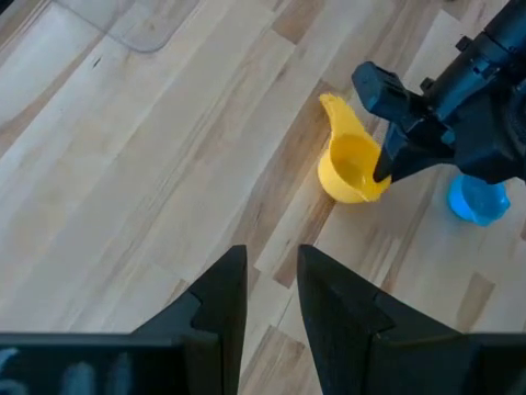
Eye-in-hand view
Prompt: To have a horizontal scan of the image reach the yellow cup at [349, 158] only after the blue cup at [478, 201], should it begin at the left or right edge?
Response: right

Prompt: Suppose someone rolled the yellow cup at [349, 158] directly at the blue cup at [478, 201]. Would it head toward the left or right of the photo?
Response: right

